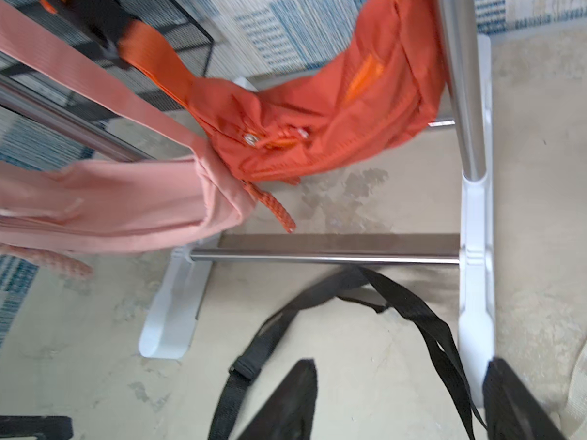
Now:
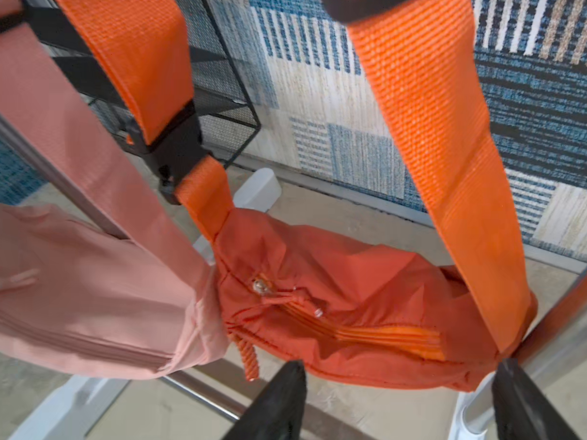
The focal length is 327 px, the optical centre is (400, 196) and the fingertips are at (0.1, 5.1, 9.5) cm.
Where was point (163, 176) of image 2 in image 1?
[100, 39]
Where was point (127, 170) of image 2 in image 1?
[76, 55]
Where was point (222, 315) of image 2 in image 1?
[231, 171]
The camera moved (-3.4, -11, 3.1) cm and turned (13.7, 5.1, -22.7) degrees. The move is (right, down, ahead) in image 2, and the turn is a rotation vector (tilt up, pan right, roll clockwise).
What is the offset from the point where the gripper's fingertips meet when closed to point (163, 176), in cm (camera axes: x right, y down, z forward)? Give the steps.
In image 1: (100, 39)
Lens distortion: small
Corrected for the turn = (100, 39) rotated by (-13.7, -5.1, 22.7) degrees = (152, 17)
Disparity in y = 17 - 176 = -159 px
Pixels from centre = 17 - 196 = -179 px
Depth = (focal length × move down - pixels from centre × move ahead) / disparity = (327 × (-11) - (-179) × 3.1) / (-159) = (-3597 - (-554.9)) / (-159) = -3042.1 / (-159) = 19.1 cm
Right of the camera = (x - centre x) × depth / focal length = (163 - 400) × 19.1 / 327 = -13.8 cm
Down from the camera = (y - centre y) × depth / focal length = (176 - 196) × 19.1 / 327 = -1.2 cm
From the fingertips = (right, down, depth) - fingertips = (-13.8, -1.2, 19.1) - (0.1, 5.1, 9.5) = (-13.9, -6.3, 9.6) cm
Between the fingers? no
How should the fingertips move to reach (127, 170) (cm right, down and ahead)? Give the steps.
In image 1: (76, 55)
Lens distortion: small
Corrected for the turn = (76, 55) rotated by (-13.7, -5.1, 22.7) degrees = (121, 19)
Disparity in y = 19 - 170 = -151 px
Pixels from centre = 19 - 196 = -177 px
Depth = (focal length × move down - pixels from centre × move ahead) / disparity = (327 × (-11) - (-177) × 3.1) / (-151) = (-3597 - (-548.7)) / (-151) = -3048.3 / (-151) = 20.2 cm
Right of the camera = (x - centre x) × depth / focal length = (127 - 400) × 20.2 / 327 = -16.9 cm
Down from the camera = (y - centre y) × depth / focal length = (170 - 196) × 20.2 / 327 = -1.6 cm
From the fingertips = (right, down, depth) - fingertips = (-16.9, -1.6, 20.2) - (0.1, 5.1, 9.5) = (-17.0, -6.7, 10.7) cm
Between the fingers? no
